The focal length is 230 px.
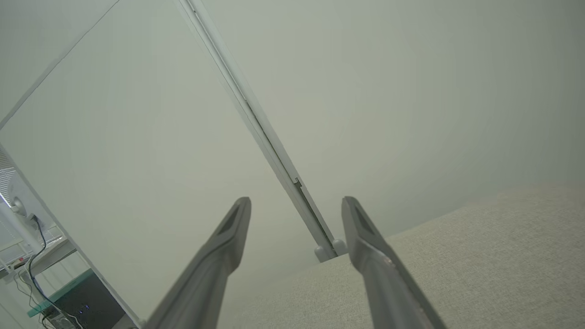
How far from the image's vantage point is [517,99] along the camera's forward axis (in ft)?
1.878

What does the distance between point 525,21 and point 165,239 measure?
1289 millimetres

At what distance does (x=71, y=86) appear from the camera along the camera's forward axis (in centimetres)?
74.2

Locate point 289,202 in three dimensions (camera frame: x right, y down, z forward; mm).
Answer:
(-11, 64, 767)

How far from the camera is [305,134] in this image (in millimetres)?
692

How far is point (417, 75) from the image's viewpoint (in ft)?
1.959

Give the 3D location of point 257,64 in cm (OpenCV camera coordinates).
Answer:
(-10.3, -34.6, 65.2)

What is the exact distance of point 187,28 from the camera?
64.7cm

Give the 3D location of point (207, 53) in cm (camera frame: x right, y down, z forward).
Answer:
(-25.5, -38.6, 66.3)

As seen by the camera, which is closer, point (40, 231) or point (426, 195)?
point (426, 195)

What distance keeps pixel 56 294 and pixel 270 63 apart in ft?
6.749

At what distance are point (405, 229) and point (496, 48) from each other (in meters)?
0.547

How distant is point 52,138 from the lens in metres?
0.808

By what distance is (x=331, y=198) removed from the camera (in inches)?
29.16

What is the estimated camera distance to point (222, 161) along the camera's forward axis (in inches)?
29.75

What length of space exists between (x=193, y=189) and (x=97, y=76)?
0.485 meters

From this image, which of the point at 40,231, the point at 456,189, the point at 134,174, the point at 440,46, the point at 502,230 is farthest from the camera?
the point at 40,231

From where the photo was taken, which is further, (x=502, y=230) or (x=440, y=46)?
(x=440, y=46)

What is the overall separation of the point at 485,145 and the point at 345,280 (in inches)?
22.73

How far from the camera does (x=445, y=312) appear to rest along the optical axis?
0.247 m

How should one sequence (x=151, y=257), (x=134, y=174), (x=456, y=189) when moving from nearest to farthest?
(x=456, y=189) < (x=134, y=174) < (x=151, y=257)

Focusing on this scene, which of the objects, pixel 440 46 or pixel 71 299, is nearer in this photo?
pixel 440 46

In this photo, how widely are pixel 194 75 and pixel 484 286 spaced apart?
0.814 metres
